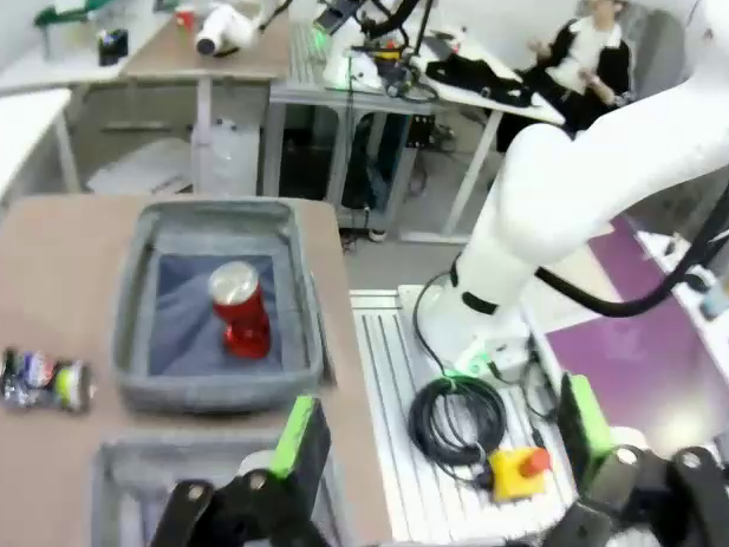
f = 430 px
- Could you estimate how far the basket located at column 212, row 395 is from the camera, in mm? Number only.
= 379
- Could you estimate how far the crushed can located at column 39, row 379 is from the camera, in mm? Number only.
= 364
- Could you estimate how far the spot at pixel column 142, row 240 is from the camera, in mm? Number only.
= 498
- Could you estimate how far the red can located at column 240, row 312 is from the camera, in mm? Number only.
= 411
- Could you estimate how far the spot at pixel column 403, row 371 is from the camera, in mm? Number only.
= 699
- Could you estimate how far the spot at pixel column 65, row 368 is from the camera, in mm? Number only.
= 373
